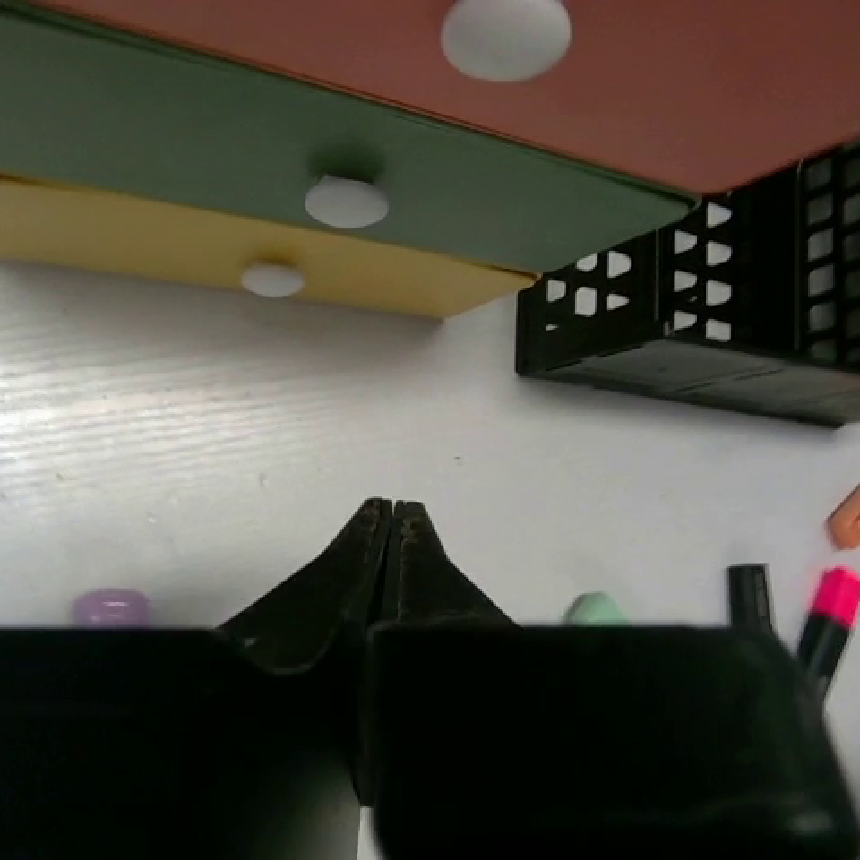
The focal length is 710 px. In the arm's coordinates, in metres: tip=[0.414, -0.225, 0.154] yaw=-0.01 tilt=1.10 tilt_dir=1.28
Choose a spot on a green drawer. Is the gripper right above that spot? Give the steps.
Green drawer: pixel (43, 97)
Going straight down, the gripper lands at: (230, 523)
Offset right in the image: about -0.073 m
Offset up in the image: about 0.084 m
Image right, in the arm's axes = (cos(yaw), sin(yaw)) = (cos(-0.01), sin(-0.01)) = (1.000, -0.010)
Image up, in the arm's axes = (-sin(yaw), cos(yaw)) = (0.010, 1.000)
Move = offset right * image right + offset up * image up = -0.073 * (1.000, -0.010) + 0.084 * (0.010, 1.000) = (-0.072, 0.085) m
Goal = tip + move = (0.414, -0.225) + (-0.072, 0.085) = (0.342, -0.140) m
Distance to move = sqrt((-0.072)^2 + 0.085^2) = 0.111 m
Lined up (within 0.02 m)? 0.111 >= 0.02, so no
